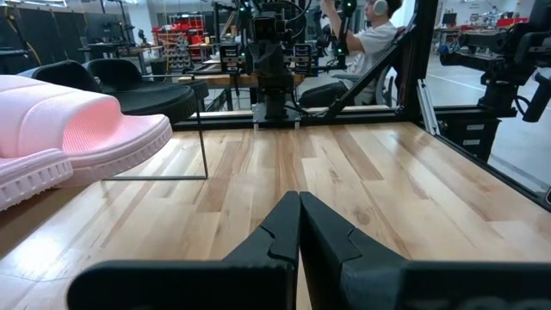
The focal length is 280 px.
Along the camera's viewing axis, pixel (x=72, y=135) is 7.0 inches out.
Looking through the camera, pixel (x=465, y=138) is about 30.3 inches away.
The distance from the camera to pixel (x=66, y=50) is 168.6 inches.
